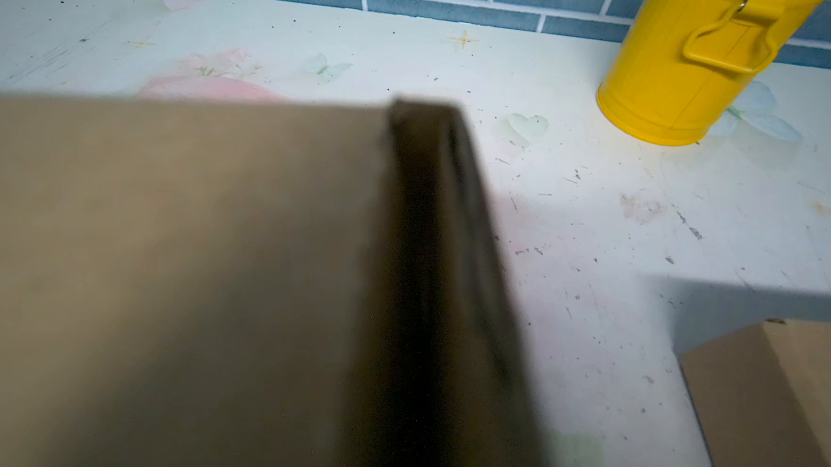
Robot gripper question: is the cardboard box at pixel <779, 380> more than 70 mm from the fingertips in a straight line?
Yes
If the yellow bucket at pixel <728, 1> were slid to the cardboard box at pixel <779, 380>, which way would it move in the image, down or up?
Down
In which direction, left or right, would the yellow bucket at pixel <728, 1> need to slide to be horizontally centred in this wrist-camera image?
Left
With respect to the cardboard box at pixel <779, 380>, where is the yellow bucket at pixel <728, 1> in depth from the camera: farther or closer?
Farther
